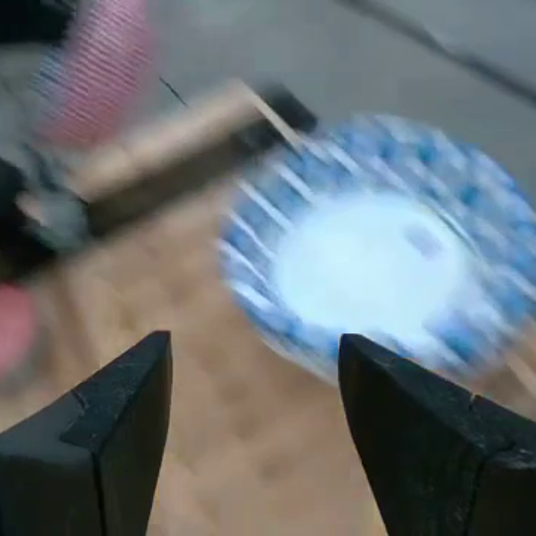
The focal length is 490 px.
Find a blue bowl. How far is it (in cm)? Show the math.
Location: (434, 201)
Edges: (242, 184), (523, 325)
Apparent size = √((523 − 242)² + (325 − 184)²) = 314 px
Physical size ≈ 19.5 cm
Distance = focal length × physical size ÷ apparent size = 490 × 19.5 ÷ 314 = 30.4 cm
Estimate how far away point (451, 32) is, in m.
1.968
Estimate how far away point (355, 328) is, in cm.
29.2
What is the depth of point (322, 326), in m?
0.291
